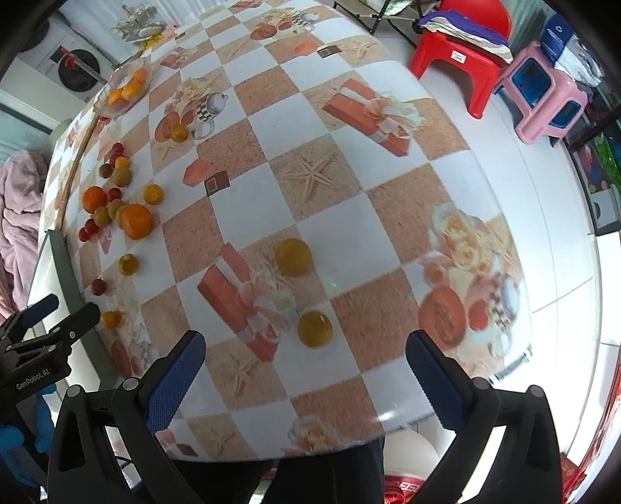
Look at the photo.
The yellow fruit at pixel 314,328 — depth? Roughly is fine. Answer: 16 centimeters
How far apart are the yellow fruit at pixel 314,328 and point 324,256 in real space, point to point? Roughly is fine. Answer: 6 centimeters
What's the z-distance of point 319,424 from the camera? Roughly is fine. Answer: 17 centimeters
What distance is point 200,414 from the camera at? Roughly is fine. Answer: 19 centimeters
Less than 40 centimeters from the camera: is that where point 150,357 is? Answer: Yes
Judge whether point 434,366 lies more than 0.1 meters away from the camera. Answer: No
